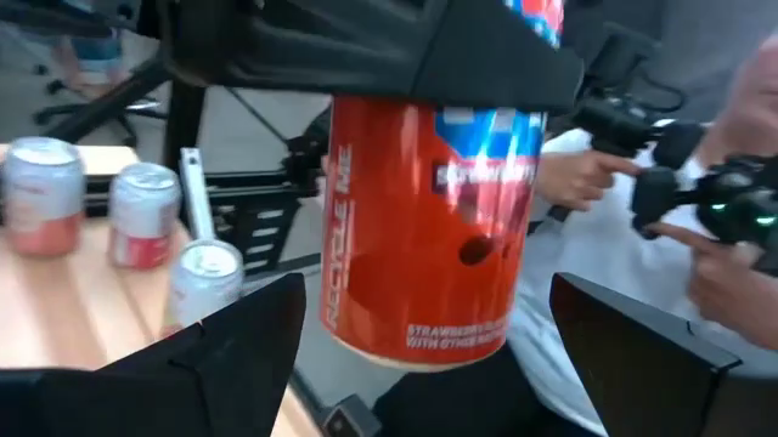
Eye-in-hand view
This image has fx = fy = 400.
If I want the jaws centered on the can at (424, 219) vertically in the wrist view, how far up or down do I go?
0.8 inches up in the tool frame.
